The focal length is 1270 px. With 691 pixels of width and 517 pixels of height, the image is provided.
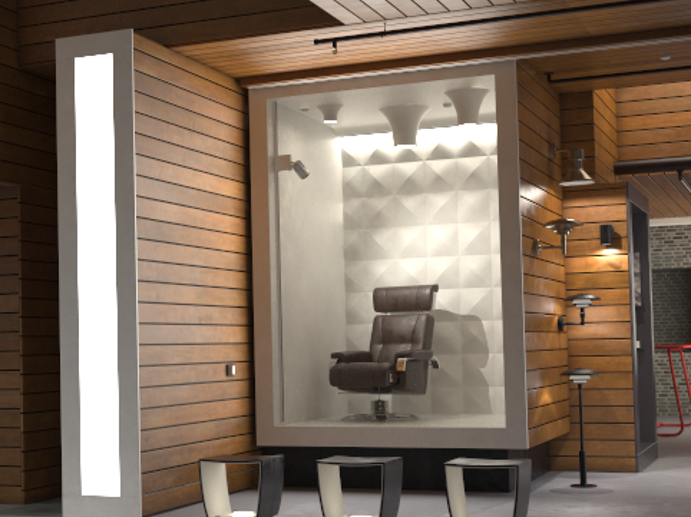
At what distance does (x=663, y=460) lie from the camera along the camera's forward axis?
11226mm

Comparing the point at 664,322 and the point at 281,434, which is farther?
the point at 664,322

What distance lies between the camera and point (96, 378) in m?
7.91

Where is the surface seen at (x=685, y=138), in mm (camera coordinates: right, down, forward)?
(3007, -1065, 11592)

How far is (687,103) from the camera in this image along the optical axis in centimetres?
1161

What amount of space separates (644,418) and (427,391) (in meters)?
2.09

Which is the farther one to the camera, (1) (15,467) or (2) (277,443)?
(2) (277,443)

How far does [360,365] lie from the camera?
9.86 m

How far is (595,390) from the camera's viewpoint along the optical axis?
10.3m

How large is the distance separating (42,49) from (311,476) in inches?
145

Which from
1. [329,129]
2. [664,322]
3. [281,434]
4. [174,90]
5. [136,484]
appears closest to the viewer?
[136,484]

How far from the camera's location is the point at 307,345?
10104 mm

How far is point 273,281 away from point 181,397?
1.47 meters

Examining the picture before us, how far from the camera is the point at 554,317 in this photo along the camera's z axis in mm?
9910

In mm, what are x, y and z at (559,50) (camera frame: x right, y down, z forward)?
(1428, -1393, 8704)

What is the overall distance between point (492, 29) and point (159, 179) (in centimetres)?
235

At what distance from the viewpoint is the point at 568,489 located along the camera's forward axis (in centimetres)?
915

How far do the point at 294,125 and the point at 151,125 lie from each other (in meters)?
2.10

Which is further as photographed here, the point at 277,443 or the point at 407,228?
the point at 407,228

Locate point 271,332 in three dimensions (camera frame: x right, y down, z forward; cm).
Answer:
(-55, 56, 942)

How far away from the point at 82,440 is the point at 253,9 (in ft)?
9.78

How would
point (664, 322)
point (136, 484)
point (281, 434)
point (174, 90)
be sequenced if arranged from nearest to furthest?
point (136, 484), point (174, 90), point (281, 434), point (664, 322)

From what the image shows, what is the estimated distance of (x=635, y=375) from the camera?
10276mm
